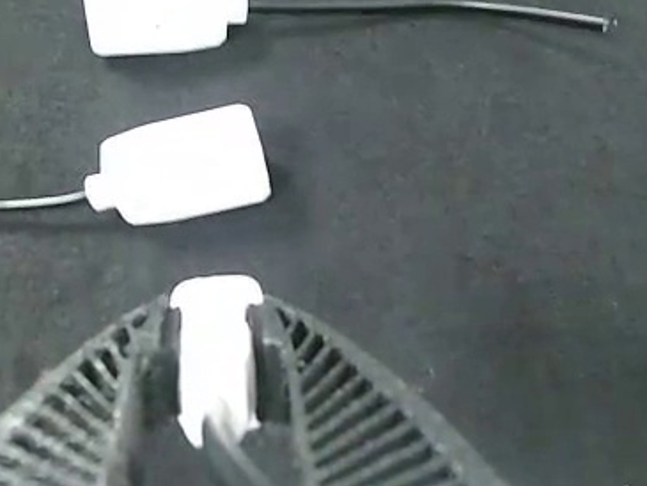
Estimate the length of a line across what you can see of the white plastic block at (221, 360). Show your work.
True span ≈ 1.2 cm
Edge pixels: (178, 363), (254, 359)
Apparent span = √((254 - 178)² + (363 - 359)²) = 76 px
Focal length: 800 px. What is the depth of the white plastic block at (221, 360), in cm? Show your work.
Depth = focal length · true span / apparent span = 800 · 1.2 / 76 = 12.6 cm
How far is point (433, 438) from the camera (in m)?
0.097
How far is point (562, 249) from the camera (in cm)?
24.1
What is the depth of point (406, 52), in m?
0.276
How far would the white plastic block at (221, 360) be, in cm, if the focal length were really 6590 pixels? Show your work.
Depth = focal length · true span / apparent span = 6590 · 1.2 / 76 = 104.1 cm
